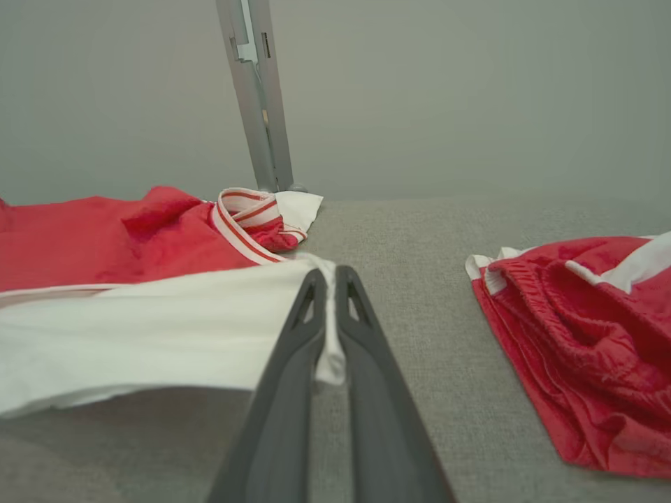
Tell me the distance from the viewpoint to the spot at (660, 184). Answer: roughly 67.0 centimeters
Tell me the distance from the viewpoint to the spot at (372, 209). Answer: roughly 36.2 centimeters
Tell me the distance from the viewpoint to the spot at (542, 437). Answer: roughly 17.0 centimeters
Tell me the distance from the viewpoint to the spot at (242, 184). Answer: roughly 68.3 centimeters
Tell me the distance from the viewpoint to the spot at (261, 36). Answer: roughly 53.6 centimeters
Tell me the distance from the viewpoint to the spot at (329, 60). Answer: roughly 55.5 centimeters
